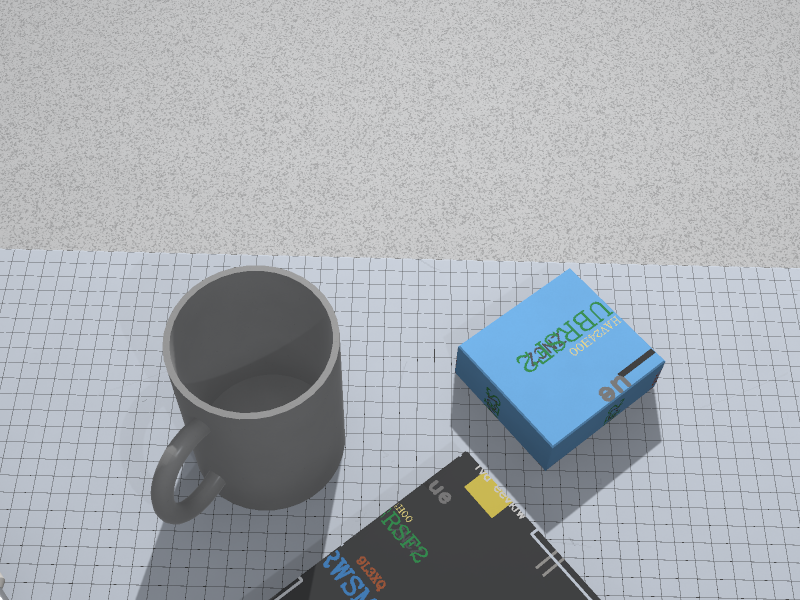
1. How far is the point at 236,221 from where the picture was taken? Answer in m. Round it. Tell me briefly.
Its depth is about 1.72 m.
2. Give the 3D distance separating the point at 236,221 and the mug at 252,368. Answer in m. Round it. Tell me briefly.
Close to 1.14 m.
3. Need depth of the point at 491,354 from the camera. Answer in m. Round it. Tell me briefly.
The point at 491,354 sits about 0.59 m away.
